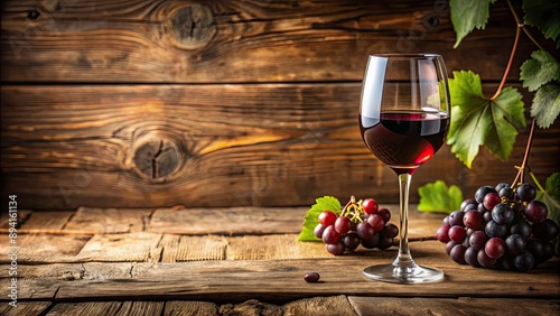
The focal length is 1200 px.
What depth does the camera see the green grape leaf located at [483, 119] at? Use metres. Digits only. 1.3
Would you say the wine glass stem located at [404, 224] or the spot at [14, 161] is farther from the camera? spot at [14, 161]
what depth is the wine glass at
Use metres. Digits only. 1.1
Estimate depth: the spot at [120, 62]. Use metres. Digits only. 1.4
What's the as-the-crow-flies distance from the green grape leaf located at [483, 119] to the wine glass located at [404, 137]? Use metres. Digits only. 0.2
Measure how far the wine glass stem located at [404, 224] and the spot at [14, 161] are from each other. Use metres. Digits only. 0.5
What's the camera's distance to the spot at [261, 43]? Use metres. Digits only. 1.4
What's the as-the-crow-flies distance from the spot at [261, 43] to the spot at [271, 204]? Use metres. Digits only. 0.2
